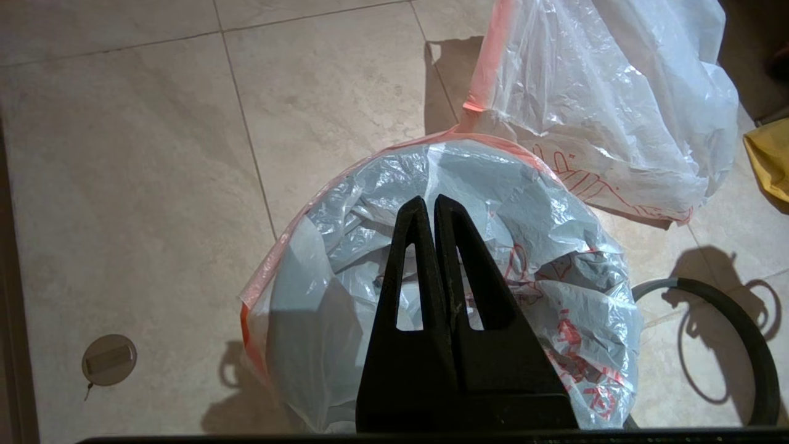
**Is the breadth of the round drain cover smaller than 0.03 m?
[A] Yes
[B] No**
B

**nearer the camera? the round drain cover or the trash bag located at 601,85
[A] the trash bag
[B] the round drain cover**
A

**What distance separates the round drain cover located at 111,353 from the trash bag located at 601,85?
[A] 1.111 m
[B] 0.645 m
[C] 3.296 m
[D] 1.913 m**
B

